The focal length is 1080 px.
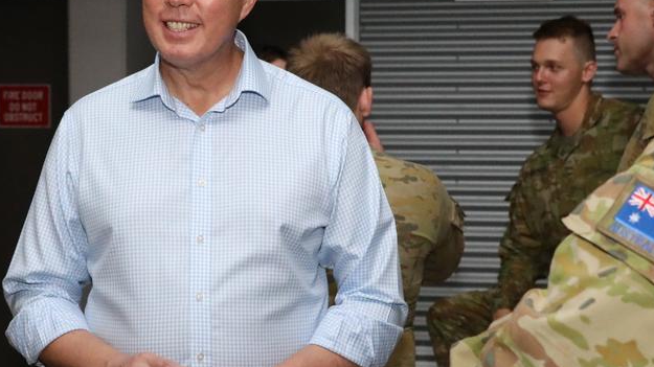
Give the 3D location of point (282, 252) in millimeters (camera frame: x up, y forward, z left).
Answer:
(-147, 2308, 96)

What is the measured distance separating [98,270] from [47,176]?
0.84ft

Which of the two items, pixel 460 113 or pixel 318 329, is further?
pixel 460 113

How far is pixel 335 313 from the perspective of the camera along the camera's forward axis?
7.67 feet

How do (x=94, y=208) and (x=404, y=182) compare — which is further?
(x=404, y=182)

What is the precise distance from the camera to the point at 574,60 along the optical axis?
15.6 feet

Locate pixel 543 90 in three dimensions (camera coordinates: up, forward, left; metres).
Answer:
(0.41, 4.78, -0.93)

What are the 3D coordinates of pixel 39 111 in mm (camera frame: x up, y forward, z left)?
(457, 6745, 1827)

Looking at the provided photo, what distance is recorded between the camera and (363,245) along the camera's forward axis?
7.84ft

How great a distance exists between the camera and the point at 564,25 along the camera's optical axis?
4.81 m

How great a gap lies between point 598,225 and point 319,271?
1229 mm

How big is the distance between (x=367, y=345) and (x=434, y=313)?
2.95 meters

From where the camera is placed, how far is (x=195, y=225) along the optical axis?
230cm

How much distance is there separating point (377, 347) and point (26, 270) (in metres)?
0.79

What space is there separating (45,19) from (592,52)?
137 inches

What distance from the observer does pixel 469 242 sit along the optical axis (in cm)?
621

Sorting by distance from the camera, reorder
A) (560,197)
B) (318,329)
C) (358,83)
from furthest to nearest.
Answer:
(560,197) → (358,83) → (318,329)

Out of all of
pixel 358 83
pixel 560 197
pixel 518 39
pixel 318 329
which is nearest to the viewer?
pixel 318 329

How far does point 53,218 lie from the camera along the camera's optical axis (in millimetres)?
2379

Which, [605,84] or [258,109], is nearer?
[258,109]

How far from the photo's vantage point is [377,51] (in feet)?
20.4

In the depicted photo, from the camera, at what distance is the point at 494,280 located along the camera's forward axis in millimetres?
6180

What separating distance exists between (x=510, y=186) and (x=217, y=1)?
13.2 feet
